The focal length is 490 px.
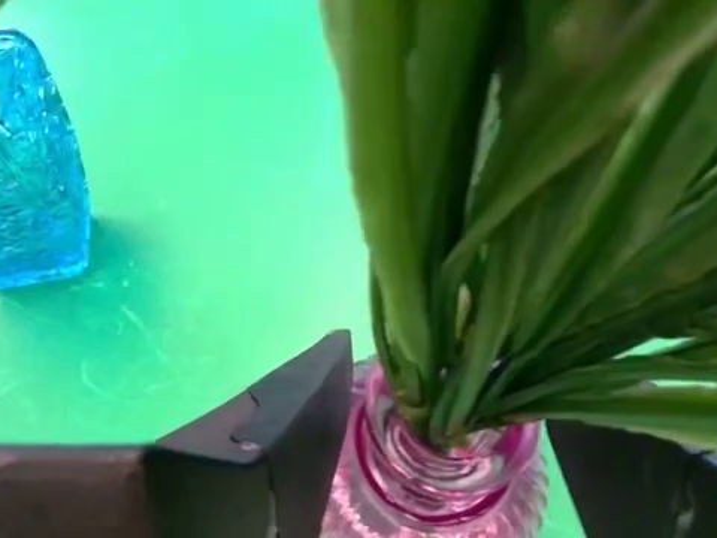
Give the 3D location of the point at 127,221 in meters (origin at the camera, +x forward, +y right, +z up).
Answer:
(0.270, -0.123, 0.025)

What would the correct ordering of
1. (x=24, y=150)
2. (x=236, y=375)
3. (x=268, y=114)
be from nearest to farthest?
(x=24, y=150), (x=236, y=375), (x=268, y=114)

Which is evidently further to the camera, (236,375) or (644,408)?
(236,375)

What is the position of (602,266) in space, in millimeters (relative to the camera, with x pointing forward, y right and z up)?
(67, 35, 0)

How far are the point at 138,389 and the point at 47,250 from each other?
0.073 m

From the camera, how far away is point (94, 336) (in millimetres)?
229

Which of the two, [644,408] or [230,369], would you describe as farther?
[230,369]

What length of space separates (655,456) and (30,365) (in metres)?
0.242

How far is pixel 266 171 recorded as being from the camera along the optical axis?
0.297 meters

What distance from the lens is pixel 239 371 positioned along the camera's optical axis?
0.222 m

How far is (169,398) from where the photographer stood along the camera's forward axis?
0.214m

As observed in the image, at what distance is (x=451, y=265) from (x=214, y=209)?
228 mm

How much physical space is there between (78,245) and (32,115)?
65mm

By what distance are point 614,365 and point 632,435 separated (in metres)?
0.011

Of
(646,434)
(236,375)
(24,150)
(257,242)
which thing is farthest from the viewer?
(257,242)

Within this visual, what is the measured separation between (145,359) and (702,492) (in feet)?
0.714

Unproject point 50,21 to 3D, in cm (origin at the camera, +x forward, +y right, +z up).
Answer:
(38.1, -23.0, 18.5)

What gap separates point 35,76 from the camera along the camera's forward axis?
0.651ft

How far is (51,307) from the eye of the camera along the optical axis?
238 mm

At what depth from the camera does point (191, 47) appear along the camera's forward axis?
371 millimetres

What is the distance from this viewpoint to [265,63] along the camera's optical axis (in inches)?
14.29

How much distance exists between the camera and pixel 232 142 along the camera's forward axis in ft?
1.019

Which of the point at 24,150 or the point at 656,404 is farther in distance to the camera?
the point at 24,150
